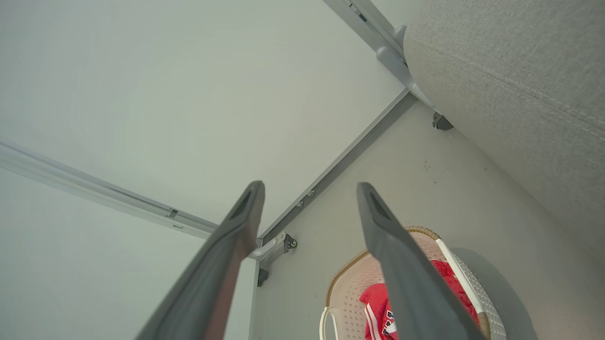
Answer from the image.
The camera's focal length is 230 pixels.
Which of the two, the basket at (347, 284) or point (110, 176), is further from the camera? point (110, 176)
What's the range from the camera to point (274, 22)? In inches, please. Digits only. 24.3
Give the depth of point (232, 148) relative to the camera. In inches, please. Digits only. 33.2
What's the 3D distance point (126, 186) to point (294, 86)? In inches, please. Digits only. 30.5
